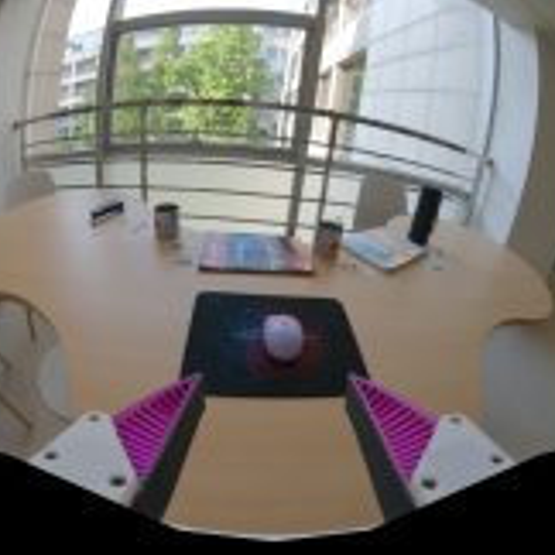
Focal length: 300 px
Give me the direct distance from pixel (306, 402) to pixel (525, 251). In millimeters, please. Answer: Roughly 2459 millimeters in a straight line.
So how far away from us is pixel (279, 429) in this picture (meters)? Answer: Depth: 0.364 meters.
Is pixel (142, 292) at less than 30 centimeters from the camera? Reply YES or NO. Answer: NO
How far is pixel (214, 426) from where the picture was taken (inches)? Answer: Looks like 14.0 inches.
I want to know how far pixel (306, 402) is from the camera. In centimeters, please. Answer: Roughly 40.7 centimeters from the viewpoint.
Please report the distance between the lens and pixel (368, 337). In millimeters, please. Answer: 545 millimeters from the camera.
